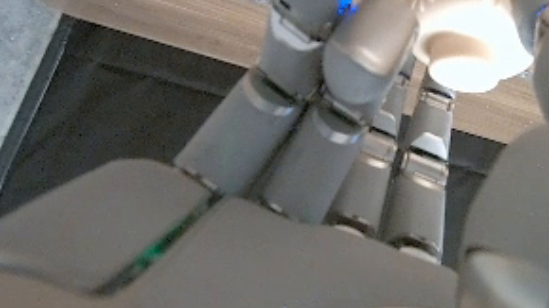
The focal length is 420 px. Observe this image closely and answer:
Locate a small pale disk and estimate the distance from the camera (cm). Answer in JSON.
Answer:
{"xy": [468, 53], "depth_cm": 12.1}

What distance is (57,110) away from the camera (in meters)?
0.730

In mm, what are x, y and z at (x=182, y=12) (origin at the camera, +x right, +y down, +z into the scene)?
(-97, -152, 520)

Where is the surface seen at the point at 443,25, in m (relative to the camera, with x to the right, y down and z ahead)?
(0.053, -0.037, 0.122)

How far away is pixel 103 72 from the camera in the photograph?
71.8 cm

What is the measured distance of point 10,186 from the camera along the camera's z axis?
729 mm

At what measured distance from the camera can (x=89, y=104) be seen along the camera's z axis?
2.351 ft

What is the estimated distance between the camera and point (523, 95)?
389 mm

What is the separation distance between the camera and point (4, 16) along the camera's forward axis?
0.675 meters

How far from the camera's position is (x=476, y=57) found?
0.121 metres

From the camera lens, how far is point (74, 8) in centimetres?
66.7
